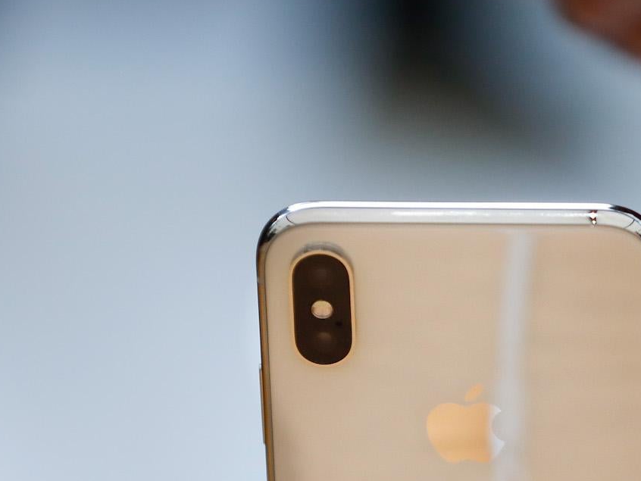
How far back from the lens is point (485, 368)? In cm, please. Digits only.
35.5

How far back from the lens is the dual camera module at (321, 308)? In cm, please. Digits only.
35.5

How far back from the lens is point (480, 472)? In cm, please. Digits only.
35.8

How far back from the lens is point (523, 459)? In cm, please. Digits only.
35.7

